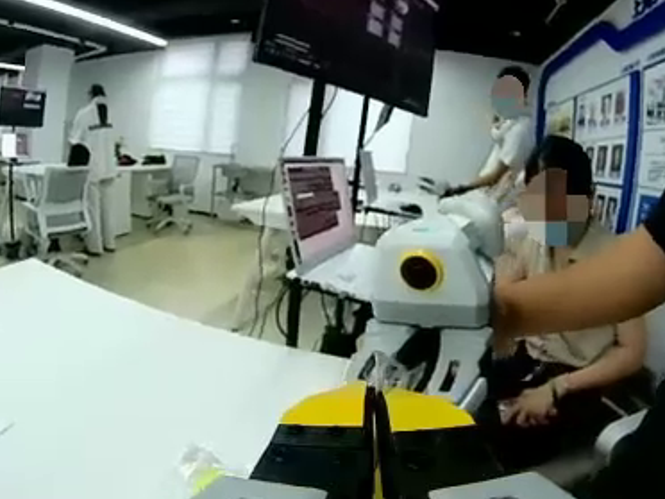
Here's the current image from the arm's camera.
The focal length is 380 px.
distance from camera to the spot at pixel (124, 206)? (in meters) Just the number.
3.634
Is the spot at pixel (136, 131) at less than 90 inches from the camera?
No.
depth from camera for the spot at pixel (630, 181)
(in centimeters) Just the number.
173.6
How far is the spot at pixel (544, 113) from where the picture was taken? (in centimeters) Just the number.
358.6
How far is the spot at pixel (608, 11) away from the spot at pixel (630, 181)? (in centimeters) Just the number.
140.0
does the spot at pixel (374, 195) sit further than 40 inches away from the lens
Yes.
